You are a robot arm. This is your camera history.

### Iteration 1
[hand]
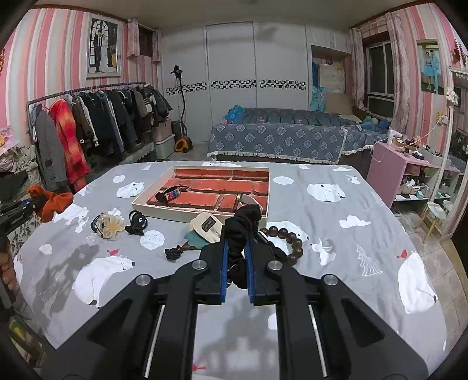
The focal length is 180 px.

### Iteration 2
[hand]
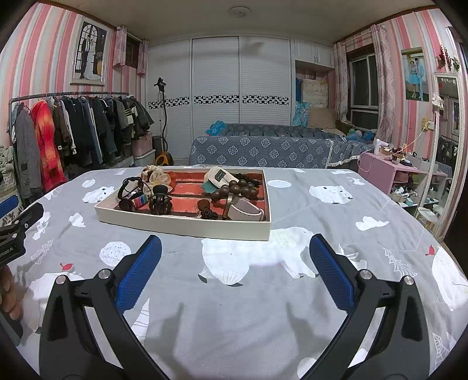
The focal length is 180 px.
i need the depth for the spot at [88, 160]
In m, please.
1.37
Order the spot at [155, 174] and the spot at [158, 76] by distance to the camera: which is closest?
spot at [155, 174]
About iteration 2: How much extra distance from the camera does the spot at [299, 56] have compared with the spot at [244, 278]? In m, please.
2.52
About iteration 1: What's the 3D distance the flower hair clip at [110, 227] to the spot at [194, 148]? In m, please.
3.18
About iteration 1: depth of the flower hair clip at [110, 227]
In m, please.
0.34
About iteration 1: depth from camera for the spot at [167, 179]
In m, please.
0.57
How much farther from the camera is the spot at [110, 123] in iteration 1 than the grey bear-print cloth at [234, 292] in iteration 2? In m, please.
1.30
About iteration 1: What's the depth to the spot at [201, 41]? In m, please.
2.67
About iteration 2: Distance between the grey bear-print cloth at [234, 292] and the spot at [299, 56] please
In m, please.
3.91
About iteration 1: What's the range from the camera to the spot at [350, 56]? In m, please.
2.30
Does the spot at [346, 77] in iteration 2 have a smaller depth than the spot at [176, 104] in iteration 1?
Yes
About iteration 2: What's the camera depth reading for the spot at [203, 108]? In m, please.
3.24
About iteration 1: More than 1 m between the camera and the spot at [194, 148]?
Yes
